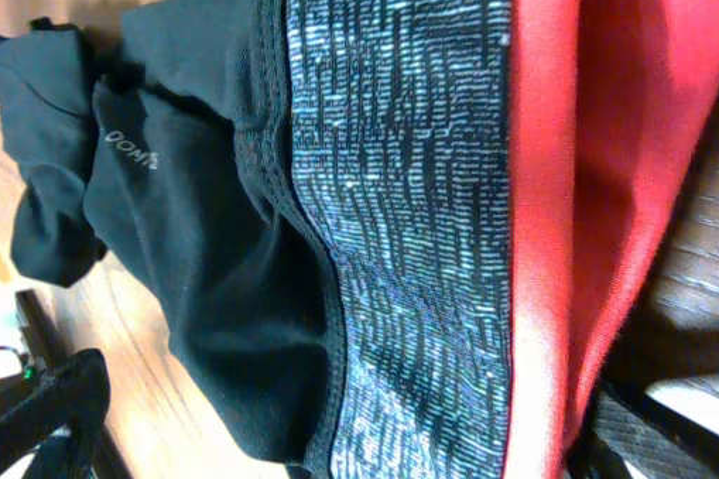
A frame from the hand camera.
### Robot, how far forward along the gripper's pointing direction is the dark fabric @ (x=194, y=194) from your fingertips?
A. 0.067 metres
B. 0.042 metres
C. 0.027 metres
A.

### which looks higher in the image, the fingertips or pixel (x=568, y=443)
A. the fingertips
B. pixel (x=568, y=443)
A.

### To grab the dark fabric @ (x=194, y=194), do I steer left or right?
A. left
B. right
A.

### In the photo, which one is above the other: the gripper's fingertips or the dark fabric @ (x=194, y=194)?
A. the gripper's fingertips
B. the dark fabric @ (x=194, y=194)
B.

